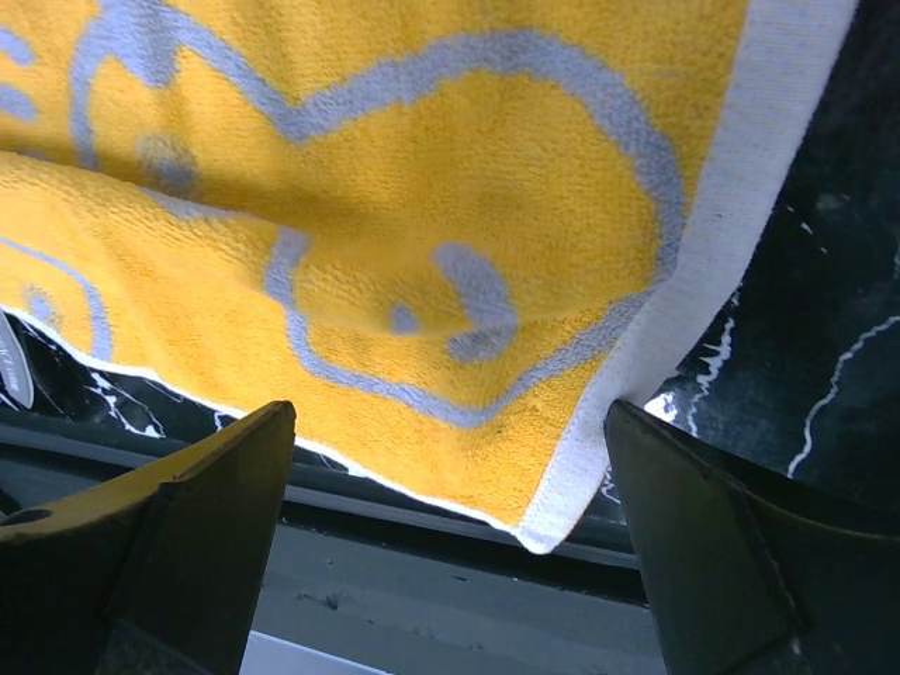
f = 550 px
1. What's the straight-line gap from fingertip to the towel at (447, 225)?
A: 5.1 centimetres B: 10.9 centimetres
A
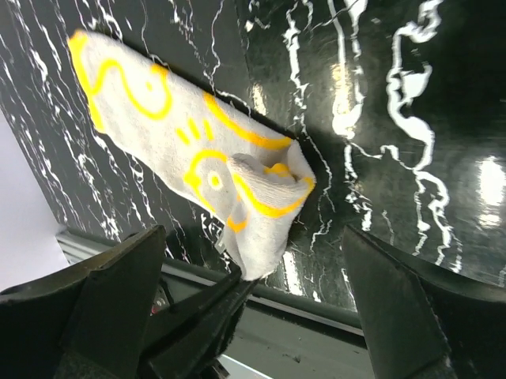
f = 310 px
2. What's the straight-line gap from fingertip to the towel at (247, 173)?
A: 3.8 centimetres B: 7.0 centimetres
B
